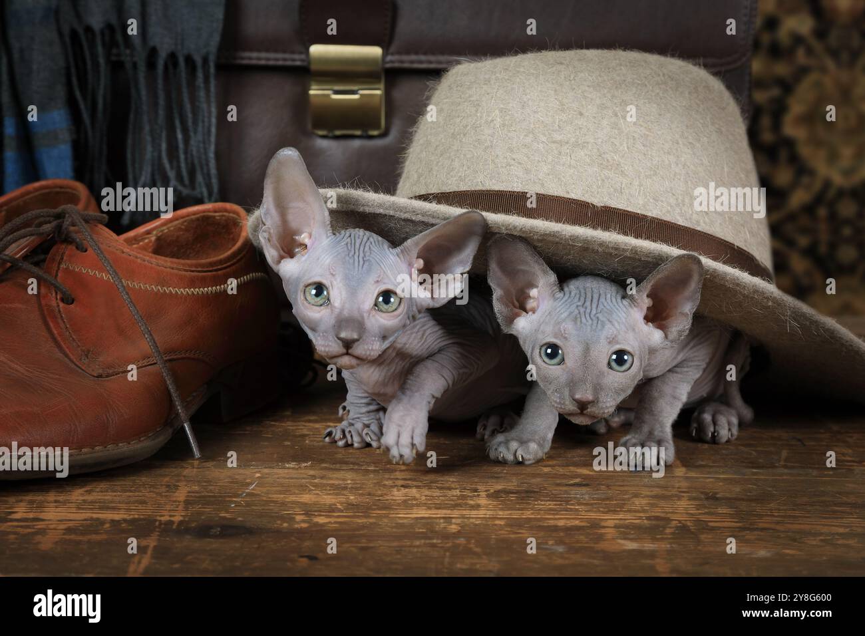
Question: Give your best guess for how wide the brass clasp at x=346, y=90 is. Reply in plain English.
Answer: The estimated width of the brass clasp at x=346, y=90 is 1.8 inches.

Question: Give your best guess for how wide the grey hairless kitten at x=388, y=319 is. Reply in plain English.
Answer: The estimated width of the grey hairless kitten at x=388, y=319 is 4.5 inches.

Question: Which is farther away in this picture, the brass clasp at x=346, y=90 or the grey hairless kitten at x=388, y=319? Reply in plain English.
Answer: Between the brass clasp at x=346, y=90 and the grey hairless kitten at x=388, y=319, the one lying at greater depth is the brass clasp.

Question: From the brass clasp at x=346, y=90, how far is the brown ribbon hat band at x=601, y=223? Reply in plain English.
Answer: As the crow flies, the brass clasp at x=346, y=90 to the brown ribbon hat band at x=601, y=223 is 10.9 inches.

Question: If you measured the brown ribbon hat band at x=601, y=223 with a tape, what would you get along its longest side? Reply in plain English.
Answer: The longest measurement of the brown ribbon hat band at x=601, y=223 is around 6.7 inches.

